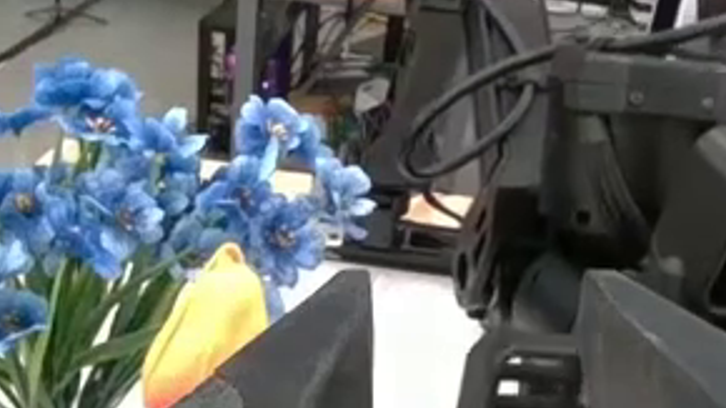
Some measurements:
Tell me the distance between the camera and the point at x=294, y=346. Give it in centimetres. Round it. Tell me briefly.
Maybe 8 cm.

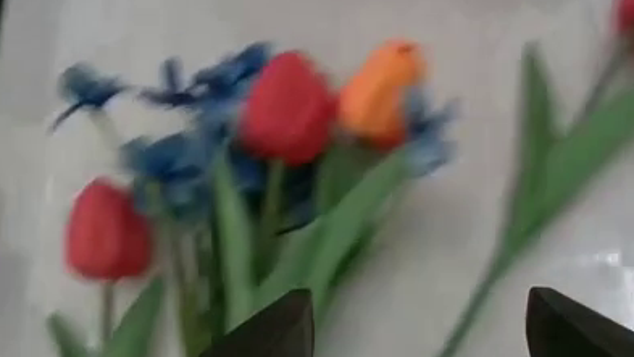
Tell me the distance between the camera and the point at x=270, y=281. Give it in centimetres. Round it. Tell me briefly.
Maybe 20 cm.

